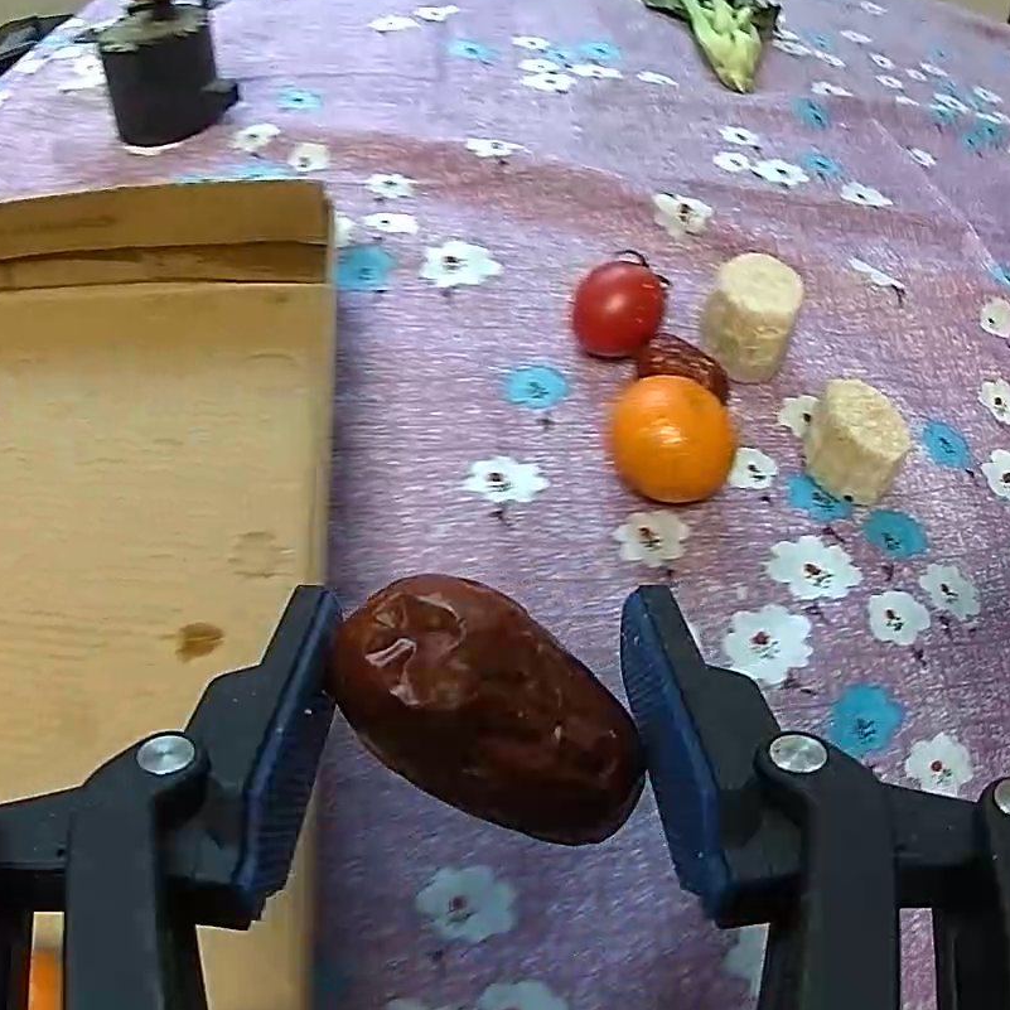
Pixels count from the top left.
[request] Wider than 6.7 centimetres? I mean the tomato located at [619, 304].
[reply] nope
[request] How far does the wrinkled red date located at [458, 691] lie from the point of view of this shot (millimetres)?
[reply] The estimated depth of the wrinkled red date located at [458, 691] from the camera is 95 millimetres.
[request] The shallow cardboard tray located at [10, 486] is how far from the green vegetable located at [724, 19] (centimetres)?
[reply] As the crow flies, the green vegetable located at [724, 19] to the shallow cardboard tray located at [10, 486] is 44.2 centimetres.
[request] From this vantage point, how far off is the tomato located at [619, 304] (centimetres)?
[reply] The tomato located at [619, 304] has a depth from the camera of 23.8 centimetres.
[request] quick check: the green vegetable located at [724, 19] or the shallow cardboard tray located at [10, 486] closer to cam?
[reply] The nearer to the camera, of the green vegetable located at [724, 19] and the shallow cardboard tray located at [10, 486], is the shallow cardboard tray.
